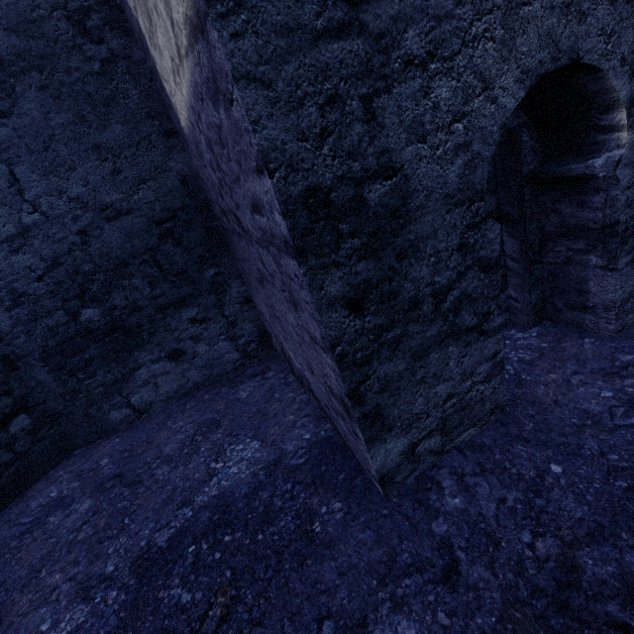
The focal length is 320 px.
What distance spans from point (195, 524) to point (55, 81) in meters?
3.79

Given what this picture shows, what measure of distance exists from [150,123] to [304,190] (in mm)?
2692

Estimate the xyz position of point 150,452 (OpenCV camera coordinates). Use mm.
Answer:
(-1655, 1341, 3143)

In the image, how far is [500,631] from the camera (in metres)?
1.32

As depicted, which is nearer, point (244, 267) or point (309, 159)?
point (309, 159)

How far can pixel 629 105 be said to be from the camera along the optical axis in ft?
6.24

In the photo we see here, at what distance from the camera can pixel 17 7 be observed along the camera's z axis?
99.7 inches

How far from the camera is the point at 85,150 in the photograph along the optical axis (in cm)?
292

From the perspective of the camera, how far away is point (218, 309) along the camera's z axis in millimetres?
3740

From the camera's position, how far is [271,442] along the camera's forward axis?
107 inches

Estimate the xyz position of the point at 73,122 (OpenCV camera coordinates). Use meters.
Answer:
(-2.18, -1.74, 2.84)

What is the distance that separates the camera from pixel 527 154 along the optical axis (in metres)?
2.39

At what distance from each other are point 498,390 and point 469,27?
2003 millimetres

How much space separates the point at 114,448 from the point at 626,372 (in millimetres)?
4620

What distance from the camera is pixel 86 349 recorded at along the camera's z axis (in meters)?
3.35

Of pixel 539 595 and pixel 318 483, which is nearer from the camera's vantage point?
pixel 539 595

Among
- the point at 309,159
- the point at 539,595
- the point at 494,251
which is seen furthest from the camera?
the point at 494,251

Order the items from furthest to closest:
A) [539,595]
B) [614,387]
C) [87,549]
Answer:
[87,549]
[614,387]
[539,595]

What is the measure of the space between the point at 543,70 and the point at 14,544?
4.89m

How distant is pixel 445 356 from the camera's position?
6.10 feet

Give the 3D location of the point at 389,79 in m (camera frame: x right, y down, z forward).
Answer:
(0.30, -0.98, 1.31)

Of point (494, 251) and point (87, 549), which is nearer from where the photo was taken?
point (494, 251)

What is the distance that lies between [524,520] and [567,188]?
2.27 meters
